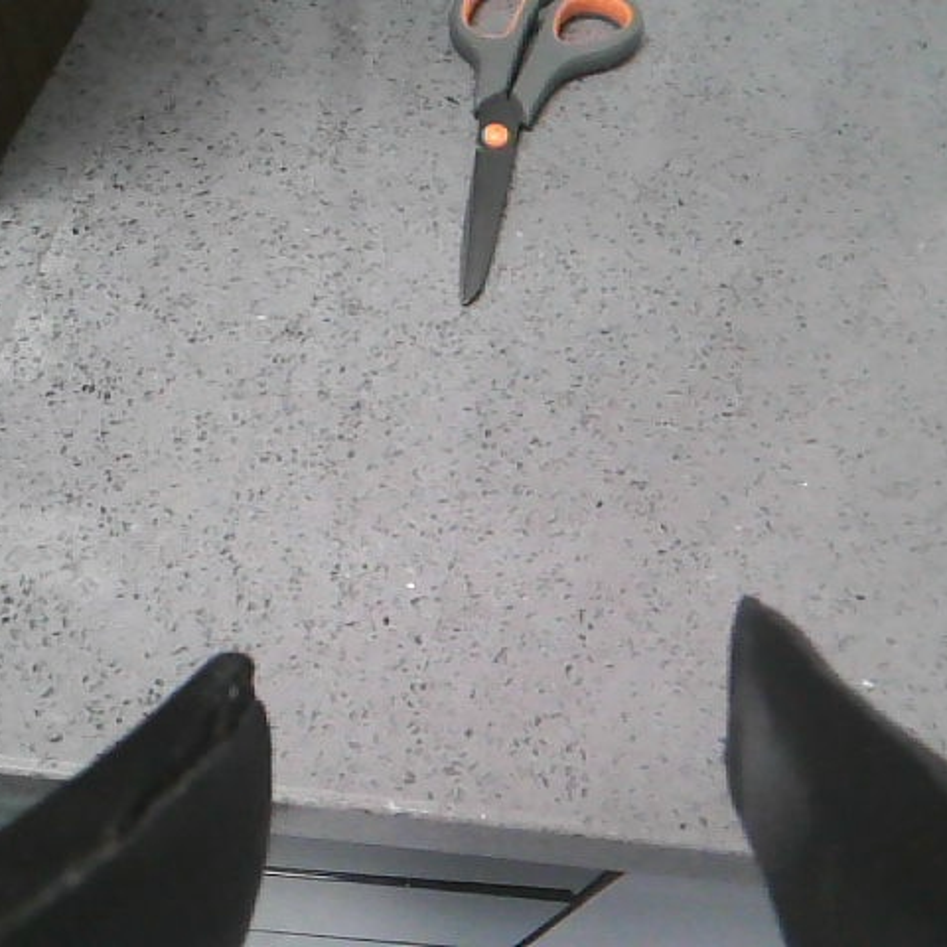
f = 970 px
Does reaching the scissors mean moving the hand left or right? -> Right
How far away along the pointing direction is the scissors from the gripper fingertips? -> 32.8 cm
